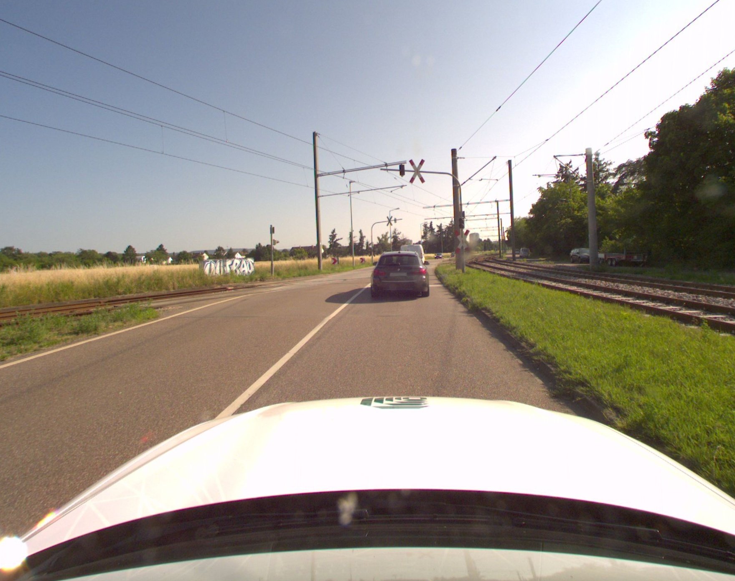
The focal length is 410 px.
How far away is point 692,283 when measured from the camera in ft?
44.4

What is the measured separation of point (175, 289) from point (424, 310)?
1366cm

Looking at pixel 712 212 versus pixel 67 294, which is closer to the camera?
pixel 67 294

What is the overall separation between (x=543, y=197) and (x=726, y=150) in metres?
33.9

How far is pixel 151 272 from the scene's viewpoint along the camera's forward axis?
19.1 metres

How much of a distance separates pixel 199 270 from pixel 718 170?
96.8 ft

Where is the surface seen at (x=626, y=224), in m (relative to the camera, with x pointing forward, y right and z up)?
(29.13, 19.51, 4.87)

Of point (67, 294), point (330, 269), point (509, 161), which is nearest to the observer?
point (67, 294)

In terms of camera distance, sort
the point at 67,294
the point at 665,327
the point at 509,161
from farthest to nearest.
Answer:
the point at 509,161 → the point at 67,294 → the point at 665,327

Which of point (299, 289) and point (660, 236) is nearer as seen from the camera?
point (299, 289)

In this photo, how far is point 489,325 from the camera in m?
7.81

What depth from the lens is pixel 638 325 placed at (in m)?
5.66

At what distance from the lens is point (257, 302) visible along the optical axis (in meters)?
12.1

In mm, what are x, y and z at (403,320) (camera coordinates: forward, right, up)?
(8679, 776, -606)

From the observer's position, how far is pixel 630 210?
89.2 feet

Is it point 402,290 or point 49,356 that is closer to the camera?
point 49,356

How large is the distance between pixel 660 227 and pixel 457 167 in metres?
14.2

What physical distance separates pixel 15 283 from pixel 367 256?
135 feet

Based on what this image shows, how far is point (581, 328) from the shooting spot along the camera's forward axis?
599 centimetres

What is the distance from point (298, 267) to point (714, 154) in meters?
27.5

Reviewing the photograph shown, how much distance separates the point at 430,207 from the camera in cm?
5210

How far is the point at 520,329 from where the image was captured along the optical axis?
633 cm

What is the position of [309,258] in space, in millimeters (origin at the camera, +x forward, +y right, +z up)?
(33997, -4823, 2724)
